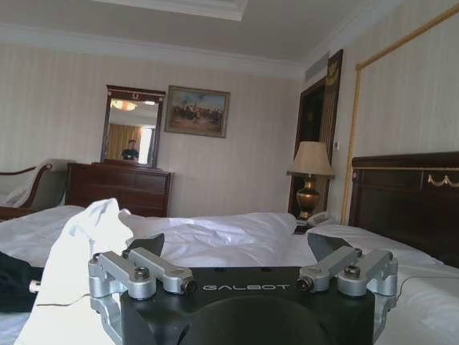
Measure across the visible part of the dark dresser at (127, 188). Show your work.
Physical size ~ 111.8 cm
Opposite edges: (68, 180), (168, 195)
Size in pixels = sqrt((168 - 68)**2 + (195 - 180)**2) = 101 px
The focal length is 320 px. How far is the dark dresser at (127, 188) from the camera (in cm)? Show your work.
Depth = focal length * physical size / size in pixels = 320 * 111.8 / 101 = 354.2 cm
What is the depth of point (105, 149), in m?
3.919
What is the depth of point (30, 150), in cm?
388.6
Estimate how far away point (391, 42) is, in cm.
219.7
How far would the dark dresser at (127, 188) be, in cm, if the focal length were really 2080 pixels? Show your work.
Depth = focal length * physical size / size in pixels = 2080 * 111.8 / 101 = 2302.4 cm
